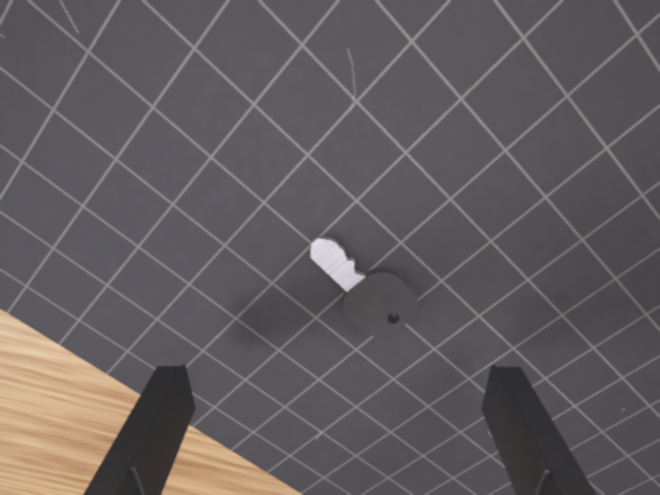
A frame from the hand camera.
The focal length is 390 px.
Say the depth of the key at (367, 290).
1) 11.5 cm
2) 7.9 cm
1
I'd like to know the distance between pixel (260, 141) and pixel (160, 229).
1) 1.1 cm
2) 2.0 cm
3) 4.0 cm
3
Pixel (260, 141) is how far from the camera?
1) 10.1 cm
2) 6.1 cm
3) 16.6 cm
4) 3.7 cm
1
Which object has the greater depth, pixel (588, 339) or pixel (169, 67)?
1) pixel (588, 339)
2) pixel (169, 67)
1
